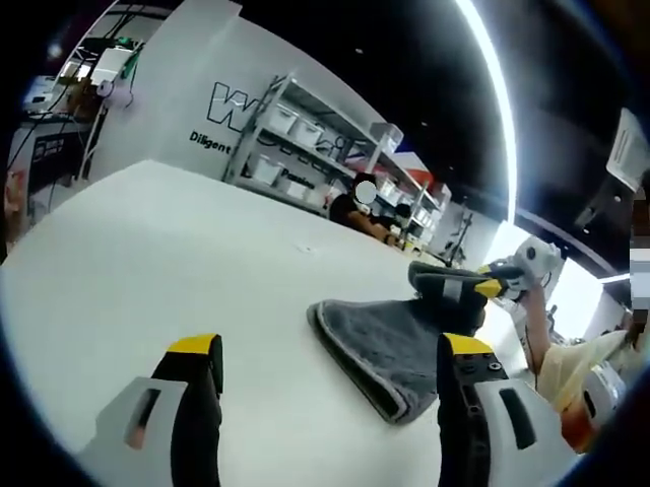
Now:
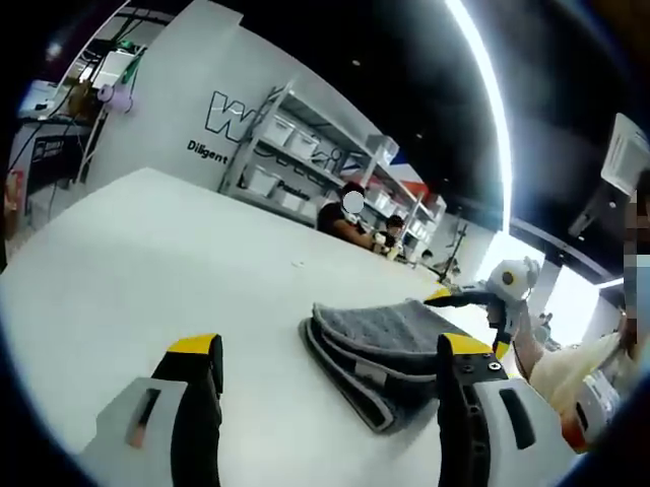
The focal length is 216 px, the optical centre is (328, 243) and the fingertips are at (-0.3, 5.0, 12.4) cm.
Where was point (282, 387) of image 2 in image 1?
[291, 378]
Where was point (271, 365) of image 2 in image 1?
[279, 356]
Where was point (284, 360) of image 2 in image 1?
[292, 352]
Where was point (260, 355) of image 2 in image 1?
[267, 345]
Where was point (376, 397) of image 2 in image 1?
[390, 386]
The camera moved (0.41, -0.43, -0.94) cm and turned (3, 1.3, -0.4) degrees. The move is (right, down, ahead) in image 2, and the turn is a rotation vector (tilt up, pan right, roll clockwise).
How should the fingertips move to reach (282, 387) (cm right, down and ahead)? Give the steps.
In image 1: (291, 378)
Lens distortion: too large to triangulate
Depth by eye ≈ 13.7 cm
Right of the camera ≈ -3.5 cm
Down from the camera ≈ 11.1 cm
From the fingertips = (right, down, depth) - fingertips = (-3.5, 11.1, 13.7) - (-0.3, 5.0, 12.4) = (-3.2, 6.1, 1.3) cm
Would closing now pinch that exact spot? no
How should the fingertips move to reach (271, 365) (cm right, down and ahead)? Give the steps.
In image 1: (279, 356)
Lens distortion: too large to triangulate
Depth by eye ≈ 15.4 cm
Right of the camera ≈ -4.7 cm
Down from the camera ≈ 10.2 cm
From the fingertips = (right, down, depth) - fingertips = (-4.7, 10.2, 15.4) - (-0.3, 5.0, 12.4) = (-4.4, 5.2, 3.0) cm
Would closing now pinch that exact spot? no
